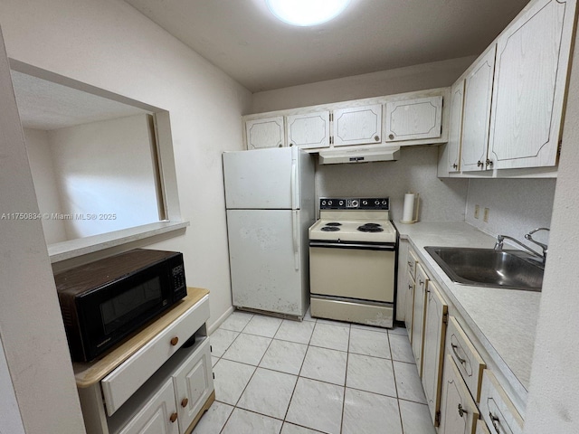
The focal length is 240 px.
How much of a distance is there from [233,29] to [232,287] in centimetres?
221

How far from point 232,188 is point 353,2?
1.64 meters

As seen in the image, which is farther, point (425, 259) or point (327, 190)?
point (327, 190)

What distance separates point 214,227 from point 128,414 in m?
1.46

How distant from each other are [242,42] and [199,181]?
1.13m

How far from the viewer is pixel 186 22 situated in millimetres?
1616

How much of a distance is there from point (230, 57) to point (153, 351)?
2.21 meters

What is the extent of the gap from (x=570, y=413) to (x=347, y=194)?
95.0 inches

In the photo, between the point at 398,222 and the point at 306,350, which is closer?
the point at 306,350

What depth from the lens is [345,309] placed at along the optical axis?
2264mm

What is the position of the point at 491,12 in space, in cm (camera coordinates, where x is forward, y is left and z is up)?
(158, -131, 133)

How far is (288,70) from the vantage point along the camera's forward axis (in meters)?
2.36

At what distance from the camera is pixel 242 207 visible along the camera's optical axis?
7.68 feet

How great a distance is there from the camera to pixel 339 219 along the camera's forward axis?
2709 millimetres

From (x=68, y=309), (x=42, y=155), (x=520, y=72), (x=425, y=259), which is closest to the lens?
(x=68, y=309)

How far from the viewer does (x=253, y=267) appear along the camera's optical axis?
94.9 inches

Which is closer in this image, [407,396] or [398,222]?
[407,396]

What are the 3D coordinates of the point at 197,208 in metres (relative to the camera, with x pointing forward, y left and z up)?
(2.04, 0.77, 0.07)

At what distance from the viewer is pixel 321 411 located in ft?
4.83

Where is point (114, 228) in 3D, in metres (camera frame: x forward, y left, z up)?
(3.23, 2.32, -0.15)

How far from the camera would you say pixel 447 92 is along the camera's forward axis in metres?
2.00

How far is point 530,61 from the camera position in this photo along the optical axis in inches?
38.9

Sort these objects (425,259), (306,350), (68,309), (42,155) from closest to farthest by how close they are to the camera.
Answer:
(68,309) < (425,259) < (306,350) < (42,155)
